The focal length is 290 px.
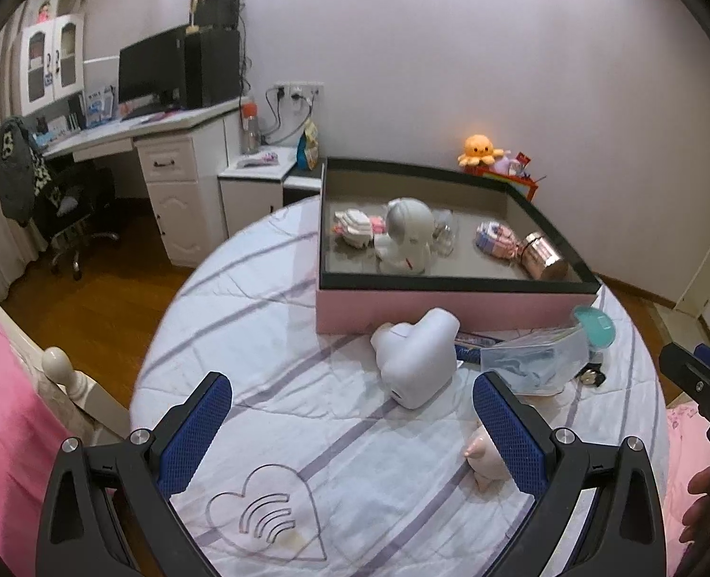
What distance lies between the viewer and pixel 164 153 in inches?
33.92

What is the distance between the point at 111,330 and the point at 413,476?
1374 millimetres

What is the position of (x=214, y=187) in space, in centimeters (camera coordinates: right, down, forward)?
(-60.2, -43.4, 109.9)

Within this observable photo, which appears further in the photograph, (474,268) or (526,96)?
(526,96)

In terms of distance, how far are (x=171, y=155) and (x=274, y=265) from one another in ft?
3.26

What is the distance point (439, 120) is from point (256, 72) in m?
0.93

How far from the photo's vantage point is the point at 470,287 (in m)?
0.20

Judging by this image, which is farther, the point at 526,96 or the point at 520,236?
the point at 526,96

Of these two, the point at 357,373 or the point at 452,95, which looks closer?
the point at 357,373

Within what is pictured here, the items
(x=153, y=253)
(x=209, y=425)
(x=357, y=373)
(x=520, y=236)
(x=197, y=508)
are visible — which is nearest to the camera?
(x=209, y=425)

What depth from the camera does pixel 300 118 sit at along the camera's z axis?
1232mm

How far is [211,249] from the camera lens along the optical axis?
1203 mm

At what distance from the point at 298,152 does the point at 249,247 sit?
3.501 ft

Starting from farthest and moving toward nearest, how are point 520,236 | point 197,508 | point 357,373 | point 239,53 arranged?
point 239,53, point 520,236, point 357,373, point 197,508

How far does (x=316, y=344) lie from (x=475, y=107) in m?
1.39

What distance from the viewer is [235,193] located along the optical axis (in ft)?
3.77

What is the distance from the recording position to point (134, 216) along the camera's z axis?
5.190 feet

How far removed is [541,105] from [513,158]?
0.34 metres

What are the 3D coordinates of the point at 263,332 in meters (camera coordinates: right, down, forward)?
(-0.070, 0.034, 0.215)

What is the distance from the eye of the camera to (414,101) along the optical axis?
1135 millimetres

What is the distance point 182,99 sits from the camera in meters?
0.89

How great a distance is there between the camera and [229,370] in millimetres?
187

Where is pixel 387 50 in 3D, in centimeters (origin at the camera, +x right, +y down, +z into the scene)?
(15.1, -106.3, 97.9)
